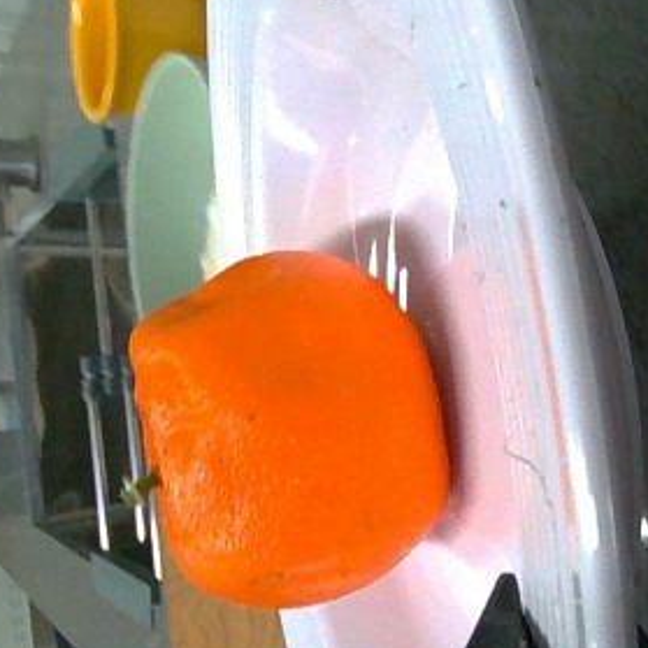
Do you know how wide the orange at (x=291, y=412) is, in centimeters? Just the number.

5.1

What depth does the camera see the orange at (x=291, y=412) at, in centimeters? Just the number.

15.5

